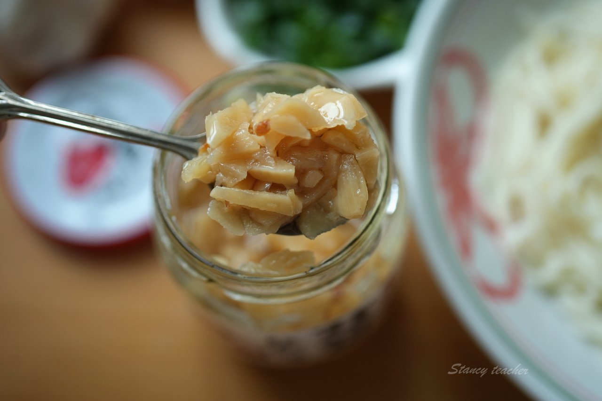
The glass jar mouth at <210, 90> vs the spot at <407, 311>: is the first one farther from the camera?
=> No.
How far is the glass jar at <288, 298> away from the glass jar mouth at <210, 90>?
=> 0.063 m.
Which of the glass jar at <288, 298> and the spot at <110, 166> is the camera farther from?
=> The spot at <110, 166>.
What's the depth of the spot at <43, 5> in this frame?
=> 0.318 m.
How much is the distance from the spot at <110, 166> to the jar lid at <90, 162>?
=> 0.008 m.
